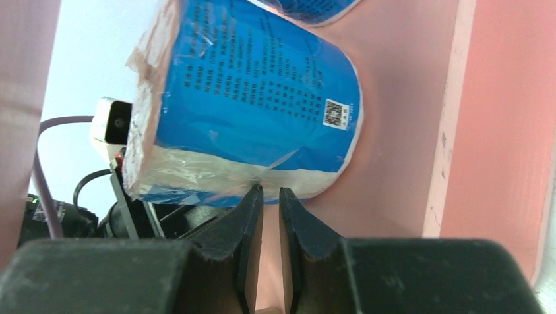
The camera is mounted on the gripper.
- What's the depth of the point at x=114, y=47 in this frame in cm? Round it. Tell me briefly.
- Estimated at 43 centimeters.
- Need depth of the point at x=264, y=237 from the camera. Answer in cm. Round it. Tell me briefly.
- It's 22 centimeters away.
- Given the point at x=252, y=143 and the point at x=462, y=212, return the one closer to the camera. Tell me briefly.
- The nearer one is the point at x=252, y=143.
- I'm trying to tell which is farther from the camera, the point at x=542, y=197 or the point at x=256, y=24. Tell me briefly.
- Looks like the point at x=542, y=197.
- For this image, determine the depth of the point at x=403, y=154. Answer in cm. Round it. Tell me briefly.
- Its depth is about 14 centimeters.
